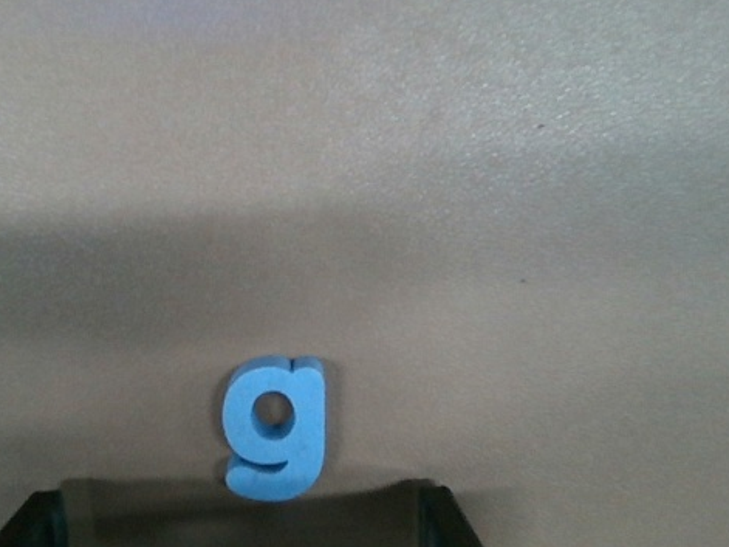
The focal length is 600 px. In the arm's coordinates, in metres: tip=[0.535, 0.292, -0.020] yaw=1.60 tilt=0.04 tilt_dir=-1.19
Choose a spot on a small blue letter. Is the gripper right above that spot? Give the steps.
Small blue letter: at (274, 465)
Where the gripper would land: (244, 496)
Gap right in the image ≈ 0.010 m
Gap up in the image ≈ 0.018 m
Image right, in the arm's axes = (cos(yaw), sin(yaw)) = (cos(1.60), sin(1.60)) = (-0.029, 1.000)
Image up, in the arm's axes = (-sin(yaw), cos(yaw)) = (-1.000, -0.029)
Move = gap right * image right + gap up * image up = 0.010 * (-0.029, 1.000) + 0.018 * (-1.000, -0.029) = (-0.018, 0.009) m
Goal = tip + move = (0.535, 0.292) + (-0.018, 0.009) = (0.517, 0.301) m
Length of the move = sqrt((-0.018)^2 + 0.009^2) = 0.02012 m
Lined up (within 0.02 m)? 0.02012 >= 0.02, so no
